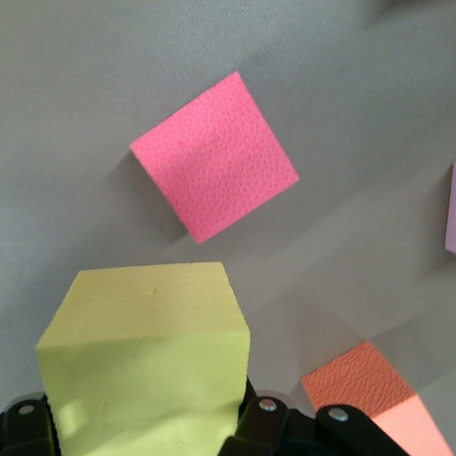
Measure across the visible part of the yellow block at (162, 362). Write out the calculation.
Real size ≈ 6.0 cm
Edge pixels: (39, 362), (247, 362)
Apparent size = 247 − 39 = 208 px
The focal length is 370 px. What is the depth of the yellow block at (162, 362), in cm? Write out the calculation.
Depth = focal length × real size / apparent size = 370 × 6.0 / 208 = 10.7 cm
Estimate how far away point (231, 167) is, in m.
0.178
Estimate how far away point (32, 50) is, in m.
0.214
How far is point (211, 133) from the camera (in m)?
0.173
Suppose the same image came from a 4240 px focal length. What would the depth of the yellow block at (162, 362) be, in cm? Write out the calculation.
Depth = focal length × real size / apparent size = 4240 × 6.0 / 208 = 122.3 cm
